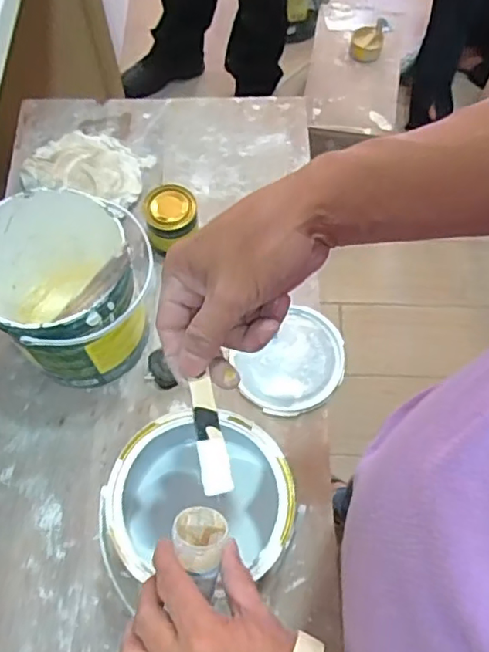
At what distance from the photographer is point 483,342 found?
155.8 centimetres

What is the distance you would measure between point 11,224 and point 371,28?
129.0cm

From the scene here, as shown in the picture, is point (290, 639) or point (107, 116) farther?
point (107, 116)

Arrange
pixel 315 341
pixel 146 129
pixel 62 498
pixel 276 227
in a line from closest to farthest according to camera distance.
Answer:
pixel 276 227, pixel 62 498, pixel 315 341, pixel 146 129

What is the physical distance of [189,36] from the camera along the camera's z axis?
1776 millimetres

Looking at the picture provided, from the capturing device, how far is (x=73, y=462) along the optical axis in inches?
28.05

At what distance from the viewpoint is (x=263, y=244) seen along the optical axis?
1.130ft

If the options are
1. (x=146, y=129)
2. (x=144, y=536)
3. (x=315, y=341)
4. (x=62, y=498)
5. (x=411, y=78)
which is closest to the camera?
(x=144, y=536)

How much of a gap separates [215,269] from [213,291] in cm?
1.3

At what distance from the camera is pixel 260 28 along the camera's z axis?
1571mm

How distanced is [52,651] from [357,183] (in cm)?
59.6

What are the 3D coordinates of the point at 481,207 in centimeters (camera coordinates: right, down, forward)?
(14.5, -7.2, 35.5)

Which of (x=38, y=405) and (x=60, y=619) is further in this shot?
(x=38, y=405)

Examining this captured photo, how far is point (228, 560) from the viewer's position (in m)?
0.41

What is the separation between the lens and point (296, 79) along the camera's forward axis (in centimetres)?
183.6

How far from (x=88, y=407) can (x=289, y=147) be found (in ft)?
1.69

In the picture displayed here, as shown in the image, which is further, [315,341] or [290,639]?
[315,341]

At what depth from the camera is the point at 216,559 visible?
40.0 cm

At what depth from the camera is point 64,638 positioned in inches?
24.68

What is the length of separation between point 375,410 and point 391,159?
1.12m

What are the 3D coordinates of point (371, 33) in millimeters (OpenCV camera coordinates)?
(340, -779, 1564)

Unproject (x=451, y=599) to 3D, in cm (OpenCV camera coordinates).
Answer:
(8.4, 11.2, 23.0)

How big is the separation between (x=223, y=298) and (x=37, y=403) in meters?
0.48
